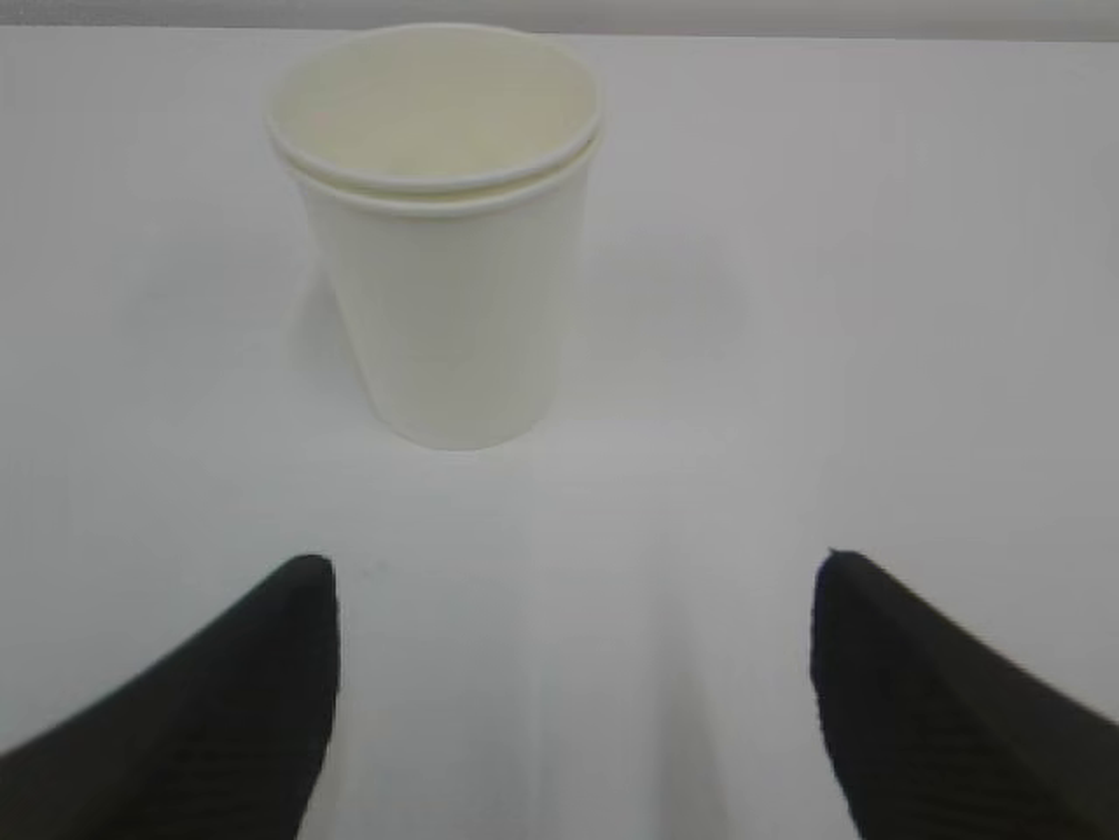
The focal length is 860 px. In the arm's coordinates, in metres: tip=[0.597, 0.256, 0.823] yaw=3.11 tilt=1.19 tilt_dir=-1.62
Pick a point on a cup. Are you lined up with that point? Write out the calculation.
Cup: pixel (446, 228)
Where the gripper would land if lowered straight down: (555, 796)
Error right in the picture ~ -0.027 m
Error up in the picture ~ 0.079 m
Picture right, in the arm's axes = (cos(yaw), sin(yaw)) = (cos(3.11), sin(3.11)) = (-1.000, 0.032)
Picture up, in the arm's axes = (-sin(yaw), cos(yaw)) = (-0.032, -1.000)
Move = error right * picture right + error up * picture up = -0.027 * (-1.000, 0.032) + 0.079 * (-0.032, -1.000) = (0.024, -0.080) m
New position = tip + move = (0.597, 0.256) + (0.024, -0.080) = (0.621, 0.176) m
Distance to move = sqrt(0.024**2 + (-0.080)**2) = 0.084 m
Lined up (within 0.02 m)? 0.084 >= 0.02, so no
